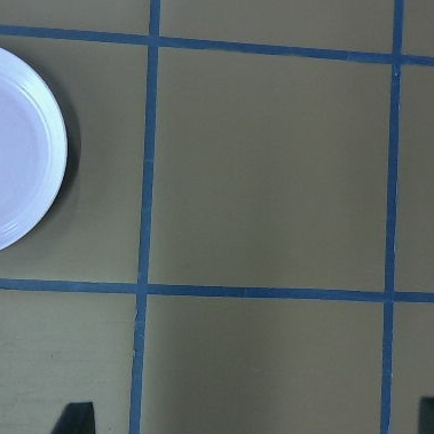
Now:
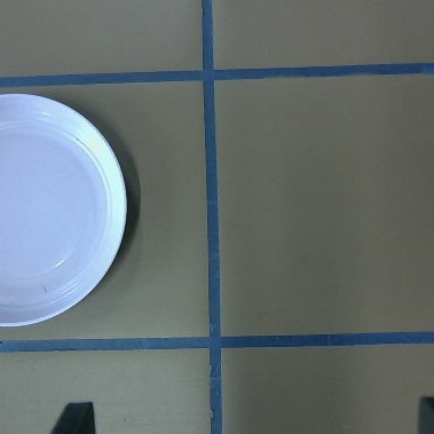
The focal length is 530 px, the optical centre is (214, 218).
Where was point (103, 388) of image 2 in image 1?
[33, 326]
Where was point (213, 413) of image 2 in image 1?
[135, 353]
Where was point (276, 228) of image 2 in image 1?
[206, 188]
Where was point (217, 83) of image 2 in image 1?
[161, 49]
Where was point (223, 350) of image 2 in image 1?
[149, 297]
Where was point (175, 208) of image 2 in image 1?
[113, 163]
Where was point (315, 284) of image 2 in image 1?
[237, 241]
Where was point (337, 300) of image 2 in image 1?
[255, 257]
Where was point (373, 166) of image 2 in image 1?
[297, 139]
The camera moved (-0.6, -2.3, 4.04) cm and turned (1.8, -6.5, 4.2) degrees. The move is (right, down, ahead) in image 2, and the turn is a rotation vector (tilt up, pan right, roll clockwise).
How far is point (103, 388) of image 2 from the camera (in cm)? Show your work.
Match in image 1: (33, 326)
Lens distortion: small
With the camera's turn undone = (33, 326) rotated by (-1.8, 6.5, -4.2) degrees = (106, 350)
Parallax in y = 350 - 388 = -38 px
Pixels from centre = 350 - 218 = 132 px
Depth = (focal length * move down - pixels from centre * move ahead) / parallax = (530 * (-2.3) - 132 * 4.04) / (-38) = (-1219 - 533.28) / (-38) = -1752.28 / (-38) = 46.1 cm
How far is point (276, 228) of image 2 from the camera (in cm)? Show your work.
Match in image 1: (206, 188)
Lens distortion: small
With the camera's turn undone = (206, 188) rotated by (-1.8, 6.5, -4.2) degrees = (265, 203)
Parallax in y = 203 - 228 = -25 px
Pixels from centre = 203 - 218 = -15 px
Depth = (focal length * move down - pixels from centre * move ahead) / parallax = (530 * (-2.3) - (-15) * 4.04) / (-25) = (-1219 - (-60.6)) / (-25) = -1158.4 / (-25) = 46.3 cm
